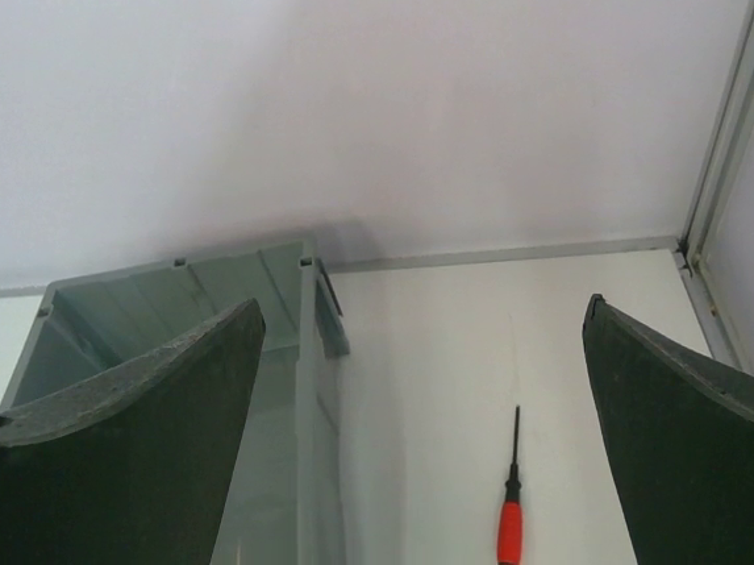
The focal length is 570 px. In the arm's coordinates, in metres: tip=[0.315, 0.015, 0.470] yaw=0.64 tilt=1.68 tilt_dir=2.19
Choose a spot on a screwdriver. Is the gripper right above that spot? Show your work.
Screwdriver: pixel (513, 522)
Where the gripper would land: below the picture
Offset right in the picture ≈ 0.027 m
Offset up in the picture ≈ 0.097 m
Picture right, in the arm's axes = (cos(yaw), sin(yaw)) = (cos(0.64), sin(0.64)) = (0.802, 0.597)
Picture up, in the arm's axes = (-sin(yaw), cos(yaw)) = (-0.597, 0.802)
Move = offset right × picture right + offset up × picture up = 0.027 × (0.802, 0.597) + 0.097 × (-0.597, 0.802) = (-0.036, 0.094) m
New position = tip + move = (0.315, 0.015) + (-0.036, 0.094) = (0.279, 0.109) m
Length of the move = √((-0.036)² + 0.094²) = 0.101 m
Lined up (within 0.02 m)? 0.101 ≥ 0.02, so no
